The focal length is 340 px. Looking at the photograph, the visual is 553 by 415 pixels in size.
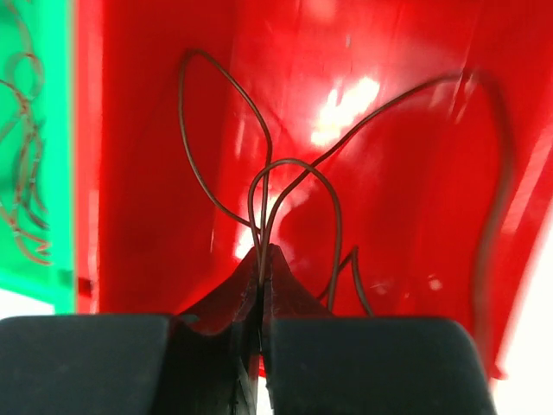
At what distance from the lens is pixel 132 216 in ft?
0.403

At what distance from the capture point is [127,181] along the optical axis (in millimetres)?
117

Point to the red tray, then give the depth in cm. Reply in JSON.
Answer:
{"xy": [148, 129], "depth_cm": 12.1}

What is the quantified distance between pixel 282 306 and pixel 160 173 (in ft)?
0.258

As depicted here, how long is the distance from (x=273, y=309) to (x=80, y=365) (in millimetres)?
53

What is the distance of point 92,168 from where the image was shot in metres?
0.104

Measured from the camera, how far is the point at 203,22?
13.6 cm

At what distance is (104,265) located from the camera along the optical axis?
11.5 centimetres

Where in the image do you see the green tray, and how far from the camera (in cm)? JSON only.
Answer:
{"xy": [31, 174], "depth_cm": 20.3}

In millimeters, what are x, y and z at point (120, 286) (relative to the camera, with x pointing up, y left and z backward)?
(-28, 58, -124)

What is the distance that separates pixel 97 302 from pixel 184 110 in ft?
0.260

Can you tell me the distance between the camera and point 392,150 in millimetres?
154

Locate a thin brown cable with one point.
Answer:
(295, 186)

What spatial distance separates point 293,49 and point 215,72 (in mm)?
37

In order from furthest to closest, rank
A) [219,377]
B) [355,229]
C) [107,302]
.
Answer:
[355,229] > [107,302] > [219,377]

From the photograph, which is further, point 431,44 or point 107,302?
point 431,44

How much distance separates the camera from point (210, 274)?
0.621ft

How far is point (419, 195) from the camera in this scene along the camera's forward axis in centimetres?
15.5

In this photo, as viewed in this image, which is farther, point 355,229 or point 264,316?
point 355,229

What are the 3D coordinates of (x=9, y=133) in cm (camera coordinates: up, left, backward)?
(4.5, 16.0, -20.2)
